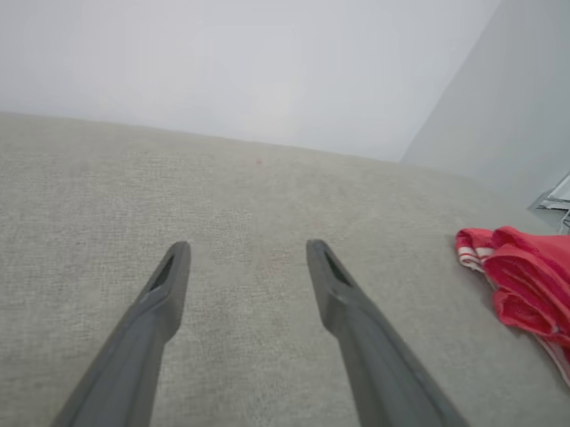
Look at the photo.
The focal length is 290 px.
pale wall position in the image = (168, 54)
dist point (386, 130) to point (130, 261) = 0.692 m
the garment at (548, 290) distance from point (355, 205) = 0.168 m
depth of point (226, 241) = 0.223 m
